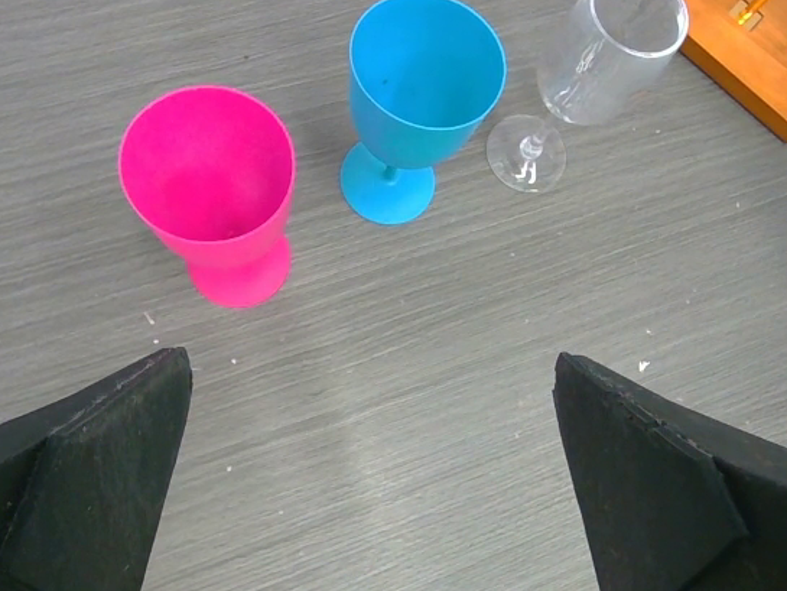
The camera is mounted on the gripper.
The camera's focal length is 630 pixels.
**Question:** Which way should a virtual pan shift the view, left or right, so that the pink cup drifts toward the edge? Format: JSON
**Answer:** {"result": "right"}

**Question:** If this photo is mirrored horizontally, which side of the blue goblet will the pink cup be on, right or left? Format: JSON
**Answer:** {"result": "right"}

